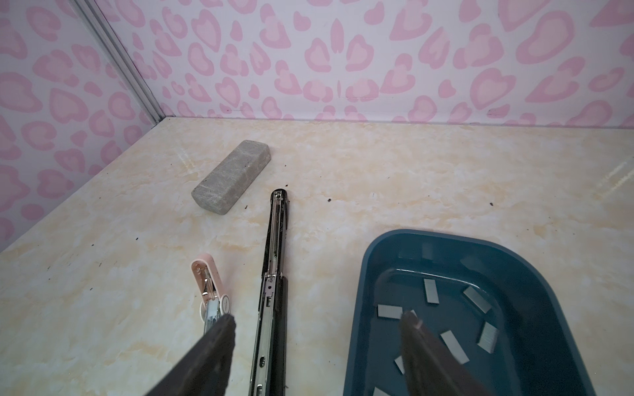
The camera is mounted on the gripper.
[request] How far does the camera sit from the dark blue tray at (446, 238)?
(A) 0.238 m
(B) 0.437 m
[reply] A
[request] Is the dark blue tray at (446, 238) left or right of the gripper, and by how much?
(A) 0.143 m to the right
(B) 0.143 m to the left
[reply] A
